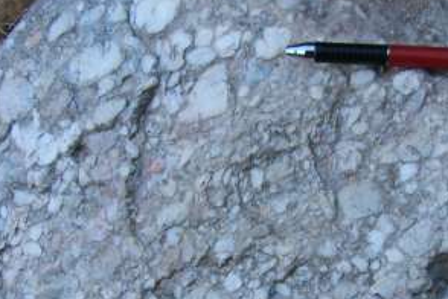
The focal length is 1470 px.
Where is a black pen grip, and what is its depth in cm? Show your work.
Position in the image: (351, 54)
Edges: (314, 52), (386, 54)
Apparent size = √((386 − 314)² + (54 − 52)²) = 72 px
Actual size ≈ 3.1 cm
Depth = focal length × actual size ÷ apparent size = 1470 × 3.1 ÷ 72 = 63.3 cm
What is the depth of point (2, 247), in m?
0.684
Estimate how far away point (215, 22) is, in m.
0.652
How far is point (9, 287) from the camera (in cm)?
68.0
